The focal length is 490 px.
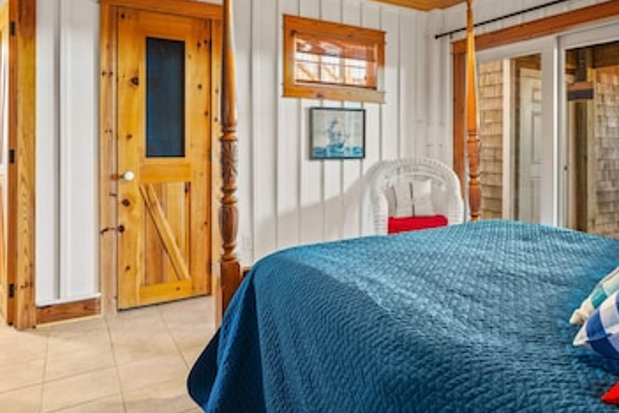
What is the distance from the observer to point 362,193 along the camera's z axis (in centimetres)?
457

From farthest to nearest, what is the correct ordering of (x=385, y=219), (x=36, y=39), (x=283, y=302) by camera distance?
(x=385, y=219) → (x=36, y=39) → (x=283, y=302)

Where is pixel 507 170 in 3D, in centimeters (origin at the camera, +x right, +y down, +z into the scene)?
(180, -33, 429)

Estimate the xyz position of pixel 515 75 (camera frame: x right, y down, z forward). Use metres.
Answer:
(1.82, -1.16, 4.08)

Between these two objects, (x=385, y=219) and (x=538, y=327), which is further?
(x=385, y=219)

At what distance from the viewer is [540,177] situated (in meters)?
3.82

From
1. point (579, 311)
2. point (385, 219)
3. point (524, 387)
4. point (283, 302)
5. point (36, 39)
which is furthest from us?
point (385, 219)

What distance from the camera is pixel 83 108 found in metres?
3.51

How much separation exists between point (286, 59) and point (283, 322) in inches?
114

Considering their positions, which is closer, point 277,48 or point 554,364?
point 554,364

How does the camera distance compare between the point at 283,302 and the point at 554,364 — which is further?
the point at 283,302

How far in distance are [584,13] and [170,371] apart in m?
3.53

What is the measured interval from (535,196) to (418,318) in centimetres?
314

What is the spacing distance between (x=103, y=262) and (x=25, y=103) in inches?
45.7

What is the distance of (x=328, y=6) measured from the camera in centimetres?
425

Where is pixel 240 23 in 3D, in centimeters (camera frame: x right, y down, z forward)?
(-54, -147, 390)

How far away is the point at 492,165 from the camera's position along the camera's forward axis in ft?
14.5

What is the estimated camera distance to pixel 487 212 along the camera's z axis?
4.56 m

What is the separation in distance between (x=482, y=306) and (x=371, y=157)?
332 cm

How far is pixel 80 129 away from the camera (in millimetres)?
3511

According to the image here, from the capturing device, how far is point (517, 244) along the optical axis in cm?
210

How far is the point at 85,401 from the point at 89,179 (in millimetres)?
1574

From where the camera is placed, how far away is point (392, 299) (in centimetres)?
143
